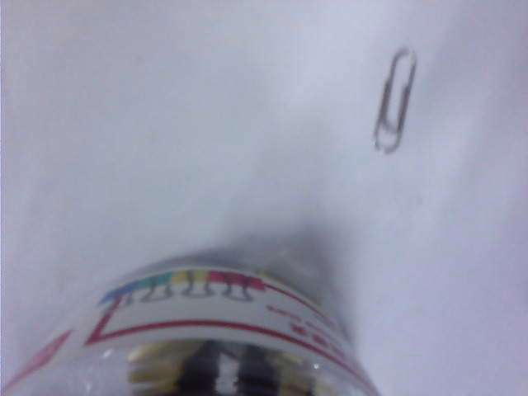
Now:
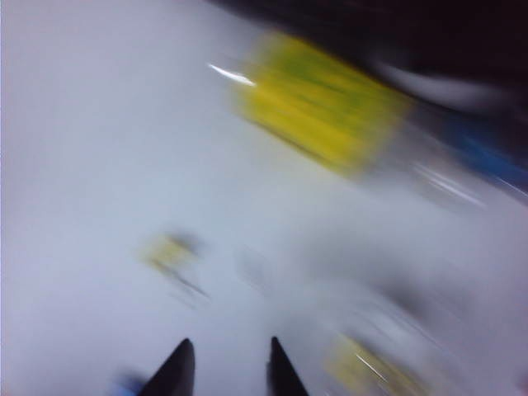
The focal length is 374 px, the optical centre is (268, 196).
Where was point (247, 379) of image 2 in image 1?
out of view
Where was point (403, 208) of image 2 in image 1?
out of view
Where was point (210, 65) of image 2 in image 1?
out of view
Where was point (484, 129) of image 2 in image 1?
out of view
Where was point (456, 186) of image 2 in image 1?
out of view
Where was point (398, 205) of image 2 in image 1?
out of view
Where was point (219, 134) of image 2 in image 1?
out of view
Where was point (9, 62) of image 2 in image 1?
out of view
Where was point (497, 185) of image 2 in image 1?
out of view
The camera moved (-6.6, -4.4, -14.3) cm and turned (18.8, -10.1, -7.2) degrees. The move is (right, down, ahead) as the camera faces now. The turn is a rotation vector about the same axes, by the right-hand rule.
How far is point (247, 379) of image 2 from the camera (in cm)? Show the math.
Same point in image 1: out of view, so can't triangulate
Depth by eye: about 24.5 cm
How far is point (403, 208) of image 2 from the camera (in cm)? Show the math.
Same point in image 1: out of view, so can't triangulate
Depth by eye: about 25.8 cm
